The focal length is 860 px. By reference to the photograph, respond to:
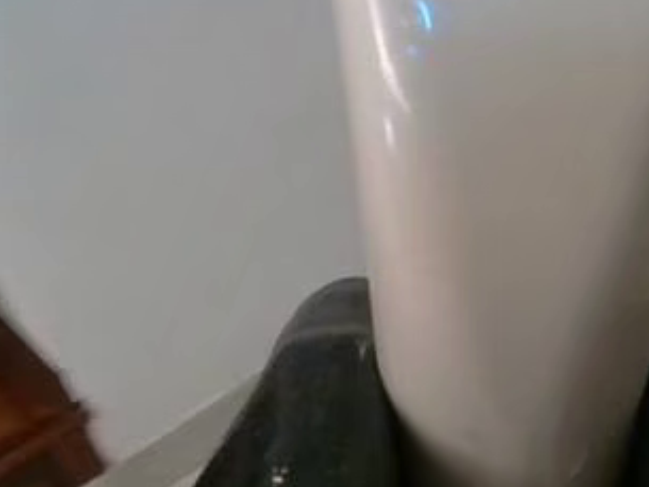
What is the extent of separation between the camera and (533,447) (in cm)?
6.1

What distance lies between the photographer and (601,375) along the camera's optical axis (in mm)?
59

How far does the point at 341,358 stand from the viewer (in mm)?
68

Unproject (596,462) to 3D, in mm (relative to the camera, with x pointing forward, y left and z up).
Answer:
(64, -21, -17)

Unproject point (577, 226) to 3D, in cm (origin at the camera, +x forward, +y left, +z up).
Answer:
(5.5, -1.6, 0.1)

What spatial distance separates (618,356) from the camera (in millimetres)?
59

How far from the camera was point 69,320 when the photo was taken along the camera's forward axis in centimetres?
93.2

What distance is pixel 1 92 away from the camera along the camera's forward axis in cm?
85.8

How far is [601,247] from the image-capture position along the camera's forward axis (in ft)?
0.180

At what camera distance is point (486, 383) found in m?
0.059

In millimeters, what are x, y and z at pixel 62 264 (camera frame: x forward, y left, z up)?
(914, 265, -24)

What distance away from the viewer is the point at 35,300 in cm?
91.0
